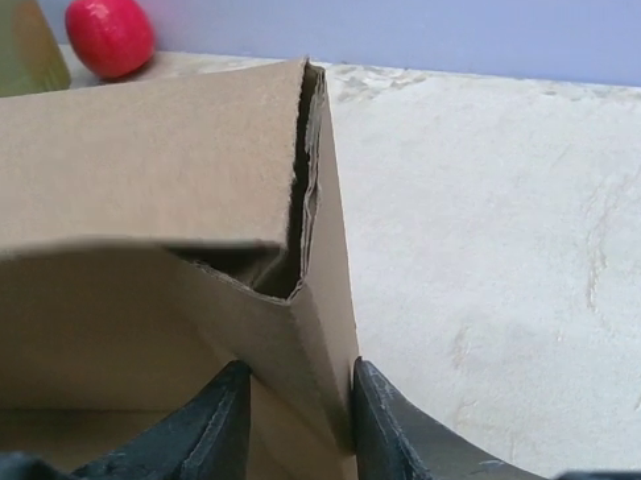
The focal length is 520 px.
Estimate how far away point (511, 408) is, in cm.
24.7
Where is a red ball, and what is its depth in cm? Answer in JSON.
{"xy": [108, 28], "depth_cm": 45.7}
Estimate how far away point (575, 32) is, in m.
0.371
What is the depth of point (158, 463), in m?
0.077
